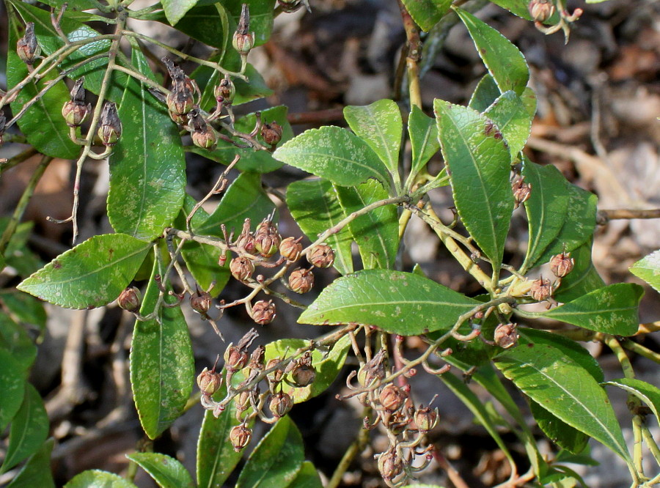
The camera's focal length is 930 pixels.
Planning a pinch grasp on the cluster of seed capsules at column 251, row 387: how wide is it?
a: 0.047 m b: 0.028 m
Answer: b
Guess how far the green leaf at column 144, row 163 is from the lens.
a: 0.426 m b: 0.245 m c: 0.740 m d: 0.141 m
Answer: b
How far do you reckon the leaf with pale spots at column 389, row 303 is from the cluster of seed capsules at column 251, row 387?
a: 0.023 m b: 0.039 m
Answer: b
